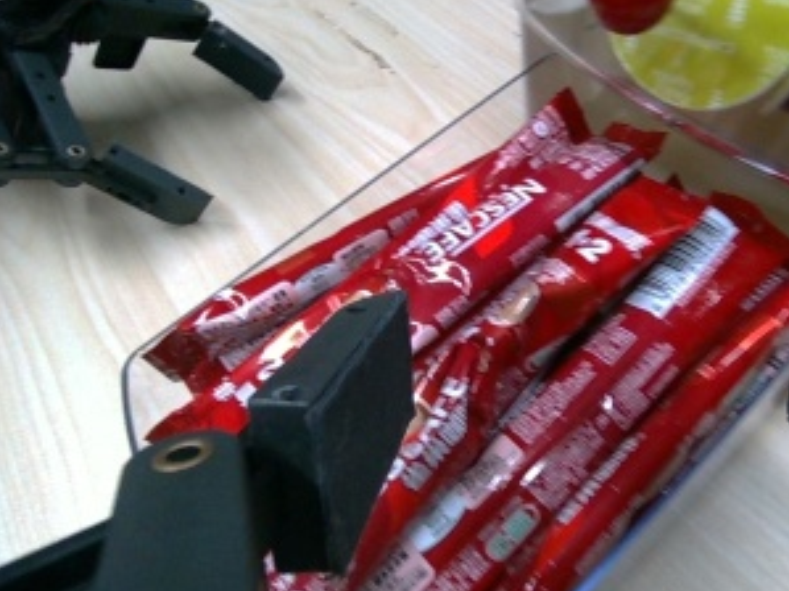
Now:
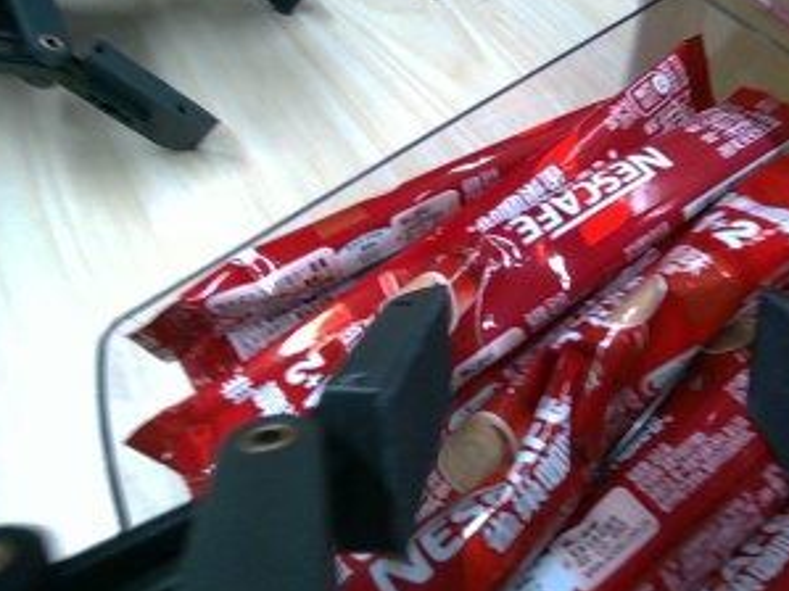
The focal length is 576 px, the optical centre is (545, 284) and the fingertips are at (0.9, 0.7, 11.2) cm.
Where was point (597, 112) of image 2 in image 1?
[492, 156]
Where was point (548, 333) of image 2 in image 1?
[459, 328]
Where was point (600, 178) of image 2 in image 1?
[490, 206]
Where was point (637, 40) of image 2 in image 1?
[530, 92]
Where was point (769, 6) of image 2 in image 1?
[589, 67]
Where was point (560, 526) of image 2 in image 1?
[460, 469]
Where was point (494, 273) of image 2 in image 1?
[409, 286]
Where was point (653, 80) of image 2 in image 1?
[533, 127]
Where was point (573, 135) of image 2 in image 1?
[473, 177]
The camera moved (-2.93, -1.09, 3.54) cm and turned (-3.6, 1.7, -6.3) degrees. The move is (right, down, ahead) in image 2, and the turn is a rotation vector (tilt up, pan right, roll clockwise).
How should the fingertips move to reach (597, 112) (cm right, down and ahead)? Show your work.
Same point in image 1: (492, 156)
Lens distortion: small
Corrected for the turn = (492, 156) rotated by (3.6, -1.7, 6.3) degrees = (490, 111)
Disparity in x = 490 - 597 = -107 px
Pixels from centre = 490 - 545 = -55 px
Depth = (focal length × move right - pixels from centre × move ahead) / disparity = (576 × (-2.93) - (-55) × 3.54) / (-107) = (-1687.68 - (-194.7)) / (-107) = -1492.98 / (-107) = 14.0 cm
Right of the camera = (x - centre x) × depth / focal length = (597 - 545) × 14.0 / 576 = 1.3 cm
Down from the camera = (y - centre y) × depth / focal length = (112 - 284) × 14.0 / 576 = -4.2 cm
Offset = (right, down, depth) - fingertips = (1.3, -4.2, 14.0) - (0.9, 0.7, 11.2) = (0.4, -4.9, 2.8) cm
Would closing now pinch that exact spot? no
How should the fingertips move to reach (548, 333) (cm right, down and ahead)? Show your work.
Same point in image 1: (459, 328)
Lens distortion: small
Corrected for the turn = (459, 328) rotated by (3.6, -1.7, 6.3) degrees = (439, 281)
Disparity in x = 439 - 548 = -109 px
Pixels from centre = 439 - 545 = -106 px
Depth = (focal length × move right - pixels from centre × move ahead) / disparity = (576 × (-2.93) - (-106) × 3.54) / (-109) = (-1687.68 - (-375.24)) / (-109) = -1312.44 / (-109) = 12.0 cm
Right of the camera = (x - centre x) × depth / focal length = (548 - 545) × 12.0 / 576 = 0.1 cm
Down from the camera = (y - centre y) × depth / focal length = (333 - 284) × 12.0 / 576 = 1.0 cm
Offset = (right, down, depth) - fingertips = (0.1, 1.0, 12.0) - (0.9, 0.7, 11.2) = (-0.8, 0.3, 0.8) cm
Would closing now pinch that exact spot? maybe
